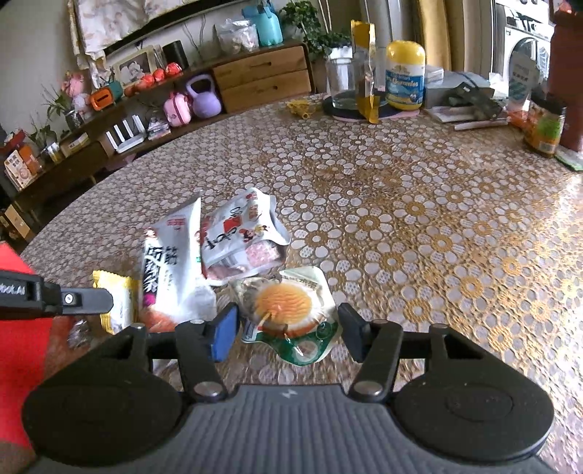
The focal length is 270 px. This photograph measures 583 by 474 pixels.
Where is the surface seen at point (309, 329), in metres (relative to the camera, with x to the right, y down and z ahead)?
(0.010, 0.040, 0.123)

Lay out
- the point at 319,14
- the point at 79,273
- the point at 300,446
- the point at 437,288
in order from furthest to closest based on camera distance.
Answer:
the point at 319,14, the point at 79,273, the point at 437,288, the point at 300,446

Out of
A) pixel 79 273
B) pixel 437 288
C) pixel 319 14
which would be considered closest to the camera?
pixel 437 288

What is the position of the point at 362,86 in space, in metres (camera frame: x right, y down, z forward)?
(0.106, -0.225, 0.334)

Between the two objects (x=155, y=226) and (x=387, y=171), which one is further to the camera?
(x=387, y=171)

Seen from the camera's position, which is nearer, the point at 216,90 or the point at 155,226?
the point at 155,226

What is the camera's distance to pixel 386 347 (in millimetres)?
76

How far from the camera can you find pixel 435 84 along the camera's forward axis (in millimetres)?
338

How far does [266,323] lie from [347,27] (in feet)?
5.69

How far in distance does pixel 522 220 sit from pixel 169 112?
1642 millimetres

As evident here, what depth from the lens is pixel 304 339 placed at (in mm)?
122

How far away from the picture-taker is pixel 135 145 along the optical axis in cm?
148.4

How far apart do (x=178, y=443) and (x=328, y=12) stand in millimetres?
1746

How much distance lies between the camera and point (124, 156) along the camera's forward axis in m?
1.47

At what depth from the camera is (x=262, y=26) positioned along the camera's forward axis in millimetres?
1123

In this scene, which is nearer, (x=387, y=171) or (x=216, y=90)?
(x=387, y=171)

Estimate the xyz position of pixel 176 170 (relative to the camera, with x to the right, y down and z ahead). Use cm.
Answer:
(-16.7, -10.9, 37.4)

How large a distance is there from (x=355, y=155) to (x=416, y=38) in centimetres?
137.8

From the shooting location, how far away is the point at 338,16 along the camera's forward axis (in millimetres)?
1158

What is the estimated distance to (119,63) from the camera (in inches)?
49.76

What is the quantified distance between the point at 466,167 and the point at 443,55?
134.7cm

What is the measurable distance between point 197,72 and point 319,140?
1.32 metres

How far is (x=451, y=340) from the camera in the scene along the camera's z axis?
0.07 metres
